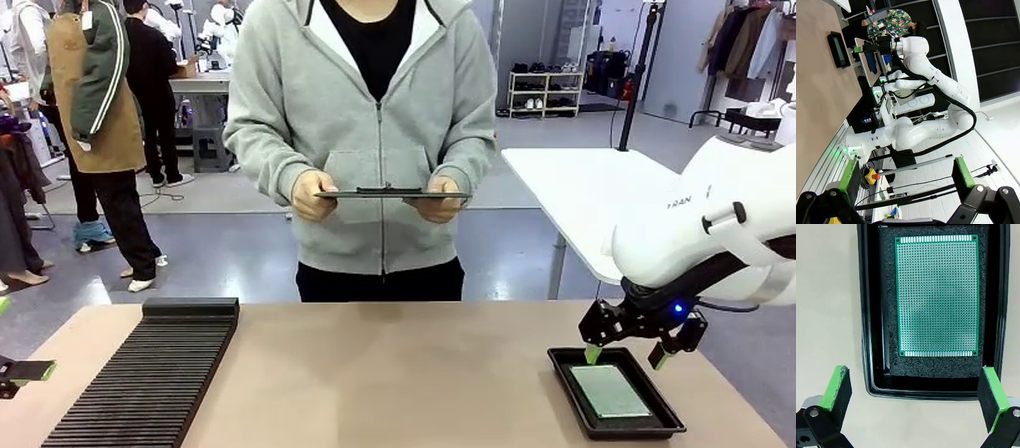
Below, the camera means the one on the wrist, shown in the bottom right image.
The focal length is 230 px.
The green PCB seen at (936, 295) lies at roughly 8.6 in from the camera.
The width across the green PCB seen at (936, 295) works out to 3.1 in.
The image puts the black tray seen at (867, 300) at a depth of 8.4 in.
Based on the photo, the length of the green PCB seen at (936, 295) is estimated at 4.7 in.
